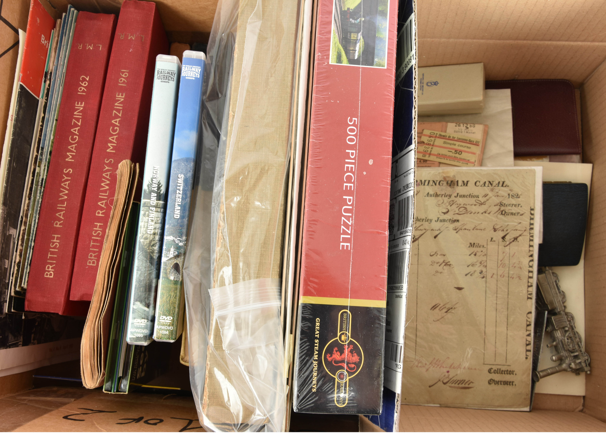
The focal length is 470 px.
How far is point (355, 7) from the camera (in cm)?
27.3
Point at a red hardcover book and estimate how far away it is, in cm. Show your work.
Location: (69, 167)
Opposite edges: (45, 310), (96, 14)
Size in pixels = √((96 − 45)² + (310 − 14)²) = 300 px
Real size ≈ 20.7 cm
Distance from the camera = focal length × real size / size in pixels = 470 × 20.7 / 300 = 32.4 cm
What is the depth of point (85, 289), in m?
0.31
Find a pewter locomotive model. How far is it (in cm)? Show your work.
Location: (560, 329)
Opposite edges: (547, 267), (569, 370)
Size in pixels = √((569 − 547)² + (370 − 267)²) = 105 px
Real size ≈ 9.6 cm
Distance from the camera = focal length × real size / size in pixels = 470 × 9.6 / 105 = 43.0 cm
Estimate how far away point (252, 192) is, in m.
0.27
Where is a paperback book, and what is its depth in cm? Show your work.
Location: (29, 185)
Opposite edges: (12, 311), (58, 22)
Size in pixels = √((58 − 12)² + (311 − 22)²) = 293 px
Real size ≈ 20.7 cm
Distance from the camera = focal length × real size / size in pixels = 470 × 20.7 / 293 = 33.2 cm
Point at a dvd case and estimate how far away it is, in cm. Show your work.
Location: (153, 199)
Opposite edges: (139, 342), (170, 56)
Size in pixels = √((170 − 139)² + (342 − 56)²) = 288 px
Real size ≈ 18.3 cm
Distance from the camera = focal length × real size / size in pixels = 470 × 18.3 / 288 = 29.9 cm
